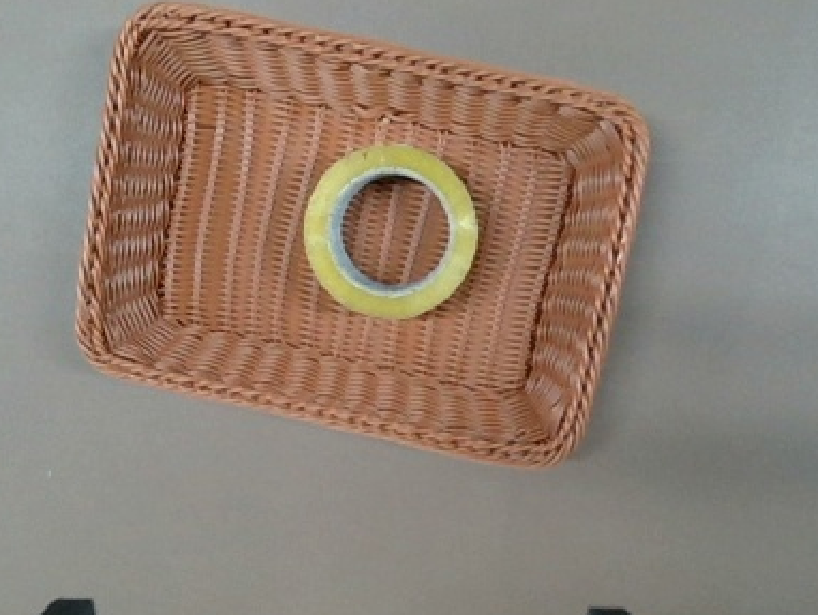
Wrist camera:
Prompt: how wide the basket is, in centimetres? Round it. Tell me briefly.
Response: Approximately 24 cm.

Prompt: Along its longest axis, how long is the basket, in centimetres? Round it. Tell me briefly.
Response: Roughly 35 cm.

Prompt: What's the depth of the basket in this frame, in centimetres? Round it. Tell me briefly.
Response: The basket sits about 57 cm away.

